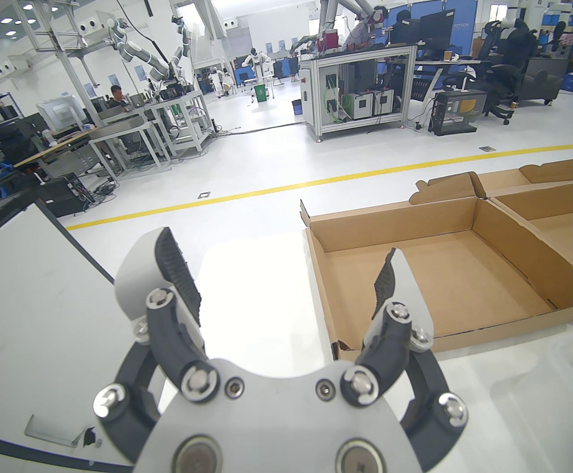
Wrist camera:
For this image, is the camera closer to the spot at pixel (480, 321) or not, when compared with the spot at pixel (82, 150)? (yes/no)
Yes.
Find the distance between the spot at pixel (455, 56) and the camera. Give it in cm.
Roughly 222 cm.
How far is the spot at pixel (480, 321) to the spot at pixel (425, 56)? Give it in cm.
Roughly 352 cm.
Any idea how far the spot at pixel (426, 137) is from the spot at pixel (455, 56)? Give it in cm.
Roughly 98 cm.
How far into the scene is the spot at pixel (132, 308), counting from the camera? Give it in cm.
Roughly 8 cm.
